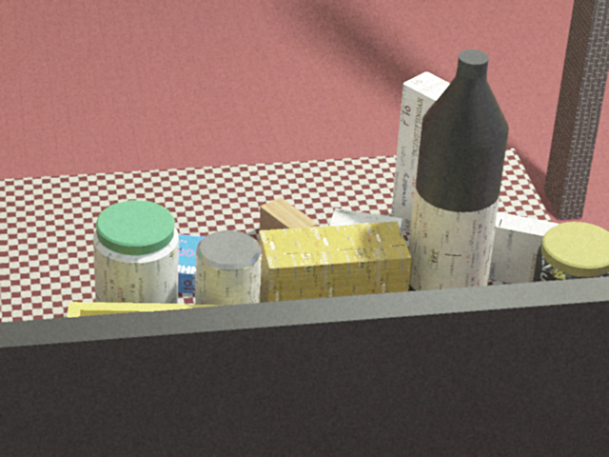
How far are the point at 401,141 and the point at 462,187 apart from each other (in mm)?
211

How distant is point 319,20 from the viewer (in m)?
3.615

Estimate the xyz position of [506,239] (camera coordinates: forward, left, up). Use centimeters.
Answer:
(178.5, -22.1, -1.2)

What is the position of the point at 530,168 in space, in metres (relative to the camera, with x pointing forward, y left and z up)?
(3.165, -0.439, 0.115)

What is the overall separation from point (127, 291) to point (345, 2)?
7.036ft

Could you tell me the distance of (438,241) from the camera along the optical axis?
168.1cm

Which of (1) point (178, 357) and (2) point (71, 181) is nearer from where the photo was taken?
(1) point (178, 357)

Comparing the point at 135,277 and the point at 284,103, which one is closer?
the point at 135,277

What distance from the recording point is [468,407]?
0.892 meters

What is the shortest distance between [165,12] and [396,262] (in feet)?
6.686

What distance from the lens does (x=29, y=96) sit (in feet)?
10.819

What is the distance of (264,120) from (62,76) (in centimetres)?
44.2

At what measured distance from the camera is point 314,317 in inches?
33.10

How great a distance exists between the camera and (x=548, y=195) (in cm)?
307.2

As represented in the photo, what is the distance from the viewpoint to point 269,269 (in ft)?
5.430

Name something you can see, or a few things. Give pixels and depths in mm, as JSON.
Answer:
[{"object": "jar", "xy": [136, 254], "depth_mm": 1619}]

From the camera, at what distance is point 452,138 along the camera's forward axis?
63.41 inches

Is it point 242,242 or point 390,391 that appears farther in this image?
point 242,242
